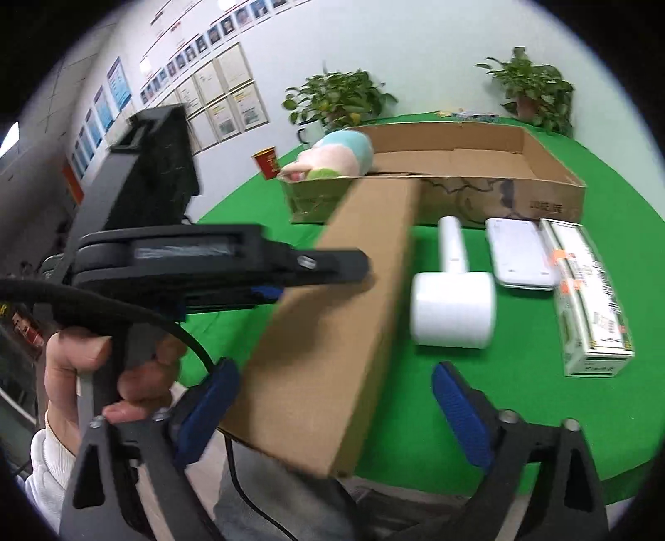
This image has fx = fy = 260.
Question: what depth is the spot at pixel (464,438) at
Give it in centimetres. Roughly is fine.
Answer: About 8 centimetres.

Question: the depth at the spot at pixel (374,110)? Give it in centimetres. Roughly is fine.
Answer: About 102 centimetres.

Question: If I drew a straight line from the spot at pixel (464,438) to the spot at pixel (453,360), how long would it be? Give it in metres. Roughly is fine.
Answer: About 0.11 metres.

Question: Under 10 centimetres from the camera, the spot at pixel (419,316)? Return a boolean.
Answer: False

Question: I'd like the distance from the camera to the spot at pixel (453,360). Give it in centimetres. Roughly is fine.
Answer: About 18 centimetres.

